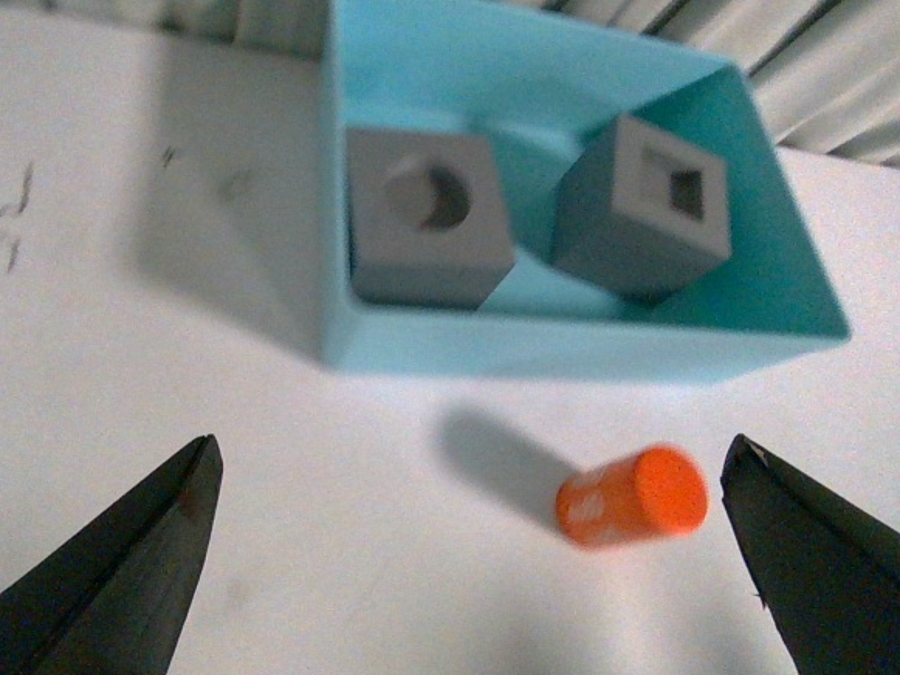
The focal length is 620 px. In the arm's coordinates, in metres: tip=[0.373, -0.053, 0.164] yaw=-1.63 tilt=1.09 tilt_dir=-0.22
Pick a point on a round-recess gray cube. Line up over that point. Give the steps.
Round-recess gray cube: at (392, 248)
Where the gripper would land: (259, 603)
Error right in the image ≈ 0.035 m
Error up in the image ≈ 0.162 m
Image right, in the arm's axes = (cos(yaw), sin(yaw)) = (cos(-1.63), sin(-1.63)) = (-0.059, -0.998)
Image up, in the arm's axes = (-sin(yaw), cos(yaw)) = (0.998, -0.059)
Move = error right × image right + error up × image up = 0.035 × (-0.059, -0.998) + 0.162 × (0.998, -0.059) = (0.160, -0.044) m
New position = tip + move = (0.373, -0.053) + (0.160, -0.044) = (0.533, -0.097) m
Distance to move = √(0.160² + (-0.044)²) = 0.166 m
Lined up before moving (within 0.02 m)? 0.166 ≥ 0.02, so no
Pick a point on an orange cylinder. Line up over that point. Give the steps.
Orange cylinder: at (631, 496)
Where the gripper would land: (259, 603)
Error right in the image ≈ 0.167 m
Error up in the image ≈ 0.049 m
Image right, in the arm's axes = (cos(yaw), sin(yaw)) = (cos(-1.63), sin(-1.63)) = (-0.059, -0.998)
Image up, in the arm's axes = (-sin(yaw), cos(yaw)) = (0.998, -0.059)
Move = error right × image right + error up × image up = 0.167 × (-0.059, -0.998) + 0.049 × (0.998, -0.059) = (0.039, -0.170) m
New position = tip + move = (0.373, -0.053) + (0.039, -0.170) = (0.412, -0.223) m
Distance to move = √(0.039² + (-0.170)²) = 0.174 m
Lined up before moving (within 0.02 m)? 0.174 ≥ 0.02, so no
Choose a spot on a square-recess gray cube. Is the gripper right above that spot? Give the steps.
Square-recess gray cube: at (604, 242)
Where the gripper would land: (259, 603)
Error right in the image ≈ 0.188 m
Error up in the image ≈ 0.221 m
Image right, in the arm's axes = (cos(yaw), sin(yaw)) = (cos(-1.63), sin(-1.63)) = (-0.059, -0.998)
Image up, in the arm's axes = (-sin(yaw), cos(yaw)) = (0.998, -0.059)
Move = error right × image right + error up × image up = 0.188 × (-0.059, -0.998) + 0.221 × (0.998, -0.059) = (0.209, -0.201) m
New position = tip + move = (0.373, -0.053) + (0.209, -0.201) = (0.582, -0.254) m
Distance to move = √(0.209² + (-0.201)²) = 0.290 m
Lined up (within 0.02 m)? 0.290 ≥ 0.02, so no
